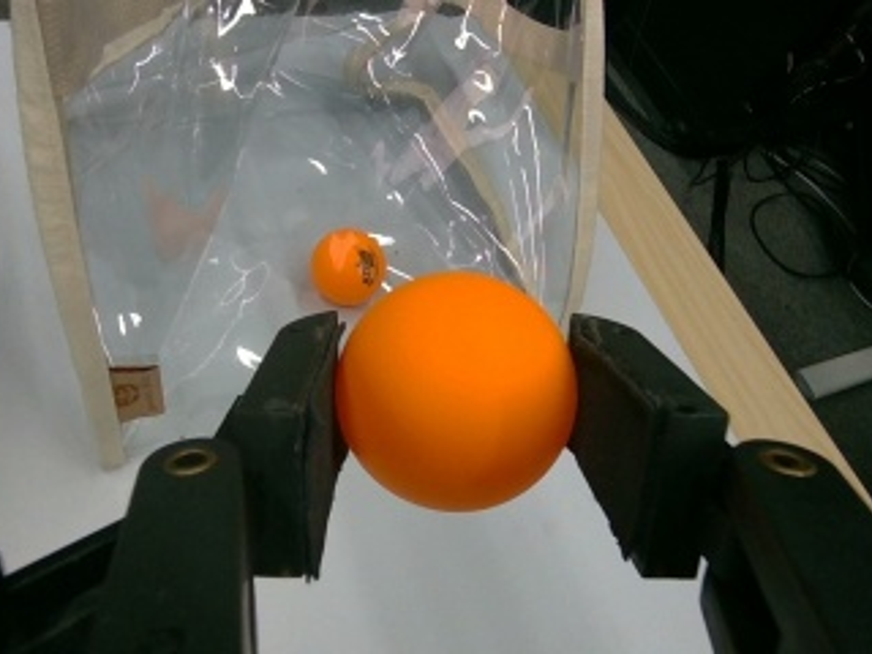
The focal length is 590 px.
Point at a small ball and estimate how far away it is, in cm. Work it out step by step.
Position in the image: (350, 268)
Edges: (348, 230), (348, 306)
Size in pixels = 306 − 230 = 76 px
Real size ≈ 4.0 cm
Depth = focal length × real size ÷ size in pixels = 590 × 4.0 ÷ 76 = 31.1 cm
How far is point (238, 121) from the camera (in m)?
0.37
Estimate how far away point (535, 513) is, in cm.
29.9
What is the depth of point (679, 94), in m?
1.50
